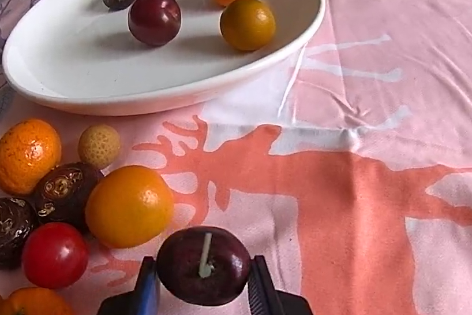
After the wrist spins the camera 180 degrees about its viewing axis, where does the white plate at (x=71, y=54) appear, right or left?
right
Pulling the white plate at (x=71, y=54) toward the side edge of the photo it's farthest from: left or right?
right
